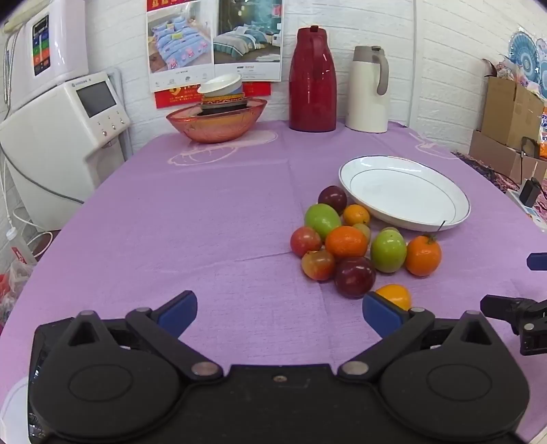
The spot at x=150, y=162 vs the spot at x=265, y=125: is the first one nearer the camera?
Yes.
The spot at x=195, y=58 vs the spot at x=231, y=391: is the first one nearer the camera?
No.
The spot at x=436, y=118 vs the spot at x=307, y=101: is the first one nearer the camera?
No.
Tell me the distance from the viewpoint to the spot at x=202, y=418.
Relative to the camera, the spot at x=202, y=418 sits at a depth of 42 mm.
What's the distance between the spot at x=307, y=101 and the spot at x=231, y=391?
Going straight from the spot at x=307, y=101 to the spot at x=231, y=391 covers 669 mm.
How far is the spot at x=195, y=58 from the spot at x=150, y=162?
distance from the spot at x=195, y=58 to the spot at x=150, y=162 is roughly 342 mm
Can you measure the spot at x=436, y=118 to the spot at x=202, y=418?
The spot at x=436, y=118 and the spot at x=202, y=418 sit about 1005 mm from each other.
